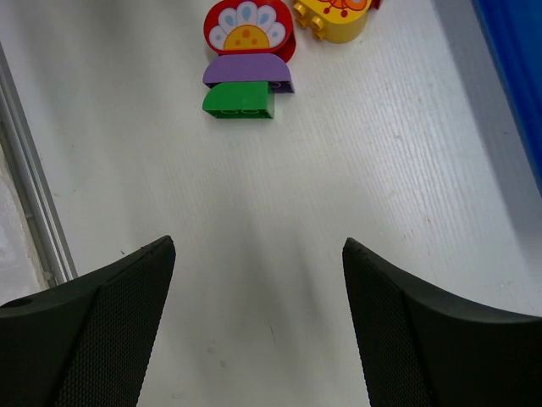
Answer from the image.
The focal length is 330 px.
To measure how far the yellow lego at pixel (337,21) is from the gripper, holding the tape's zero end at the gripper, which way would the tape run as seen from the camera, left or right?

right

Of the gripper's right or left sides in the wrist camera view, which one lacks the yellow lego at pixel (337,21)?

left

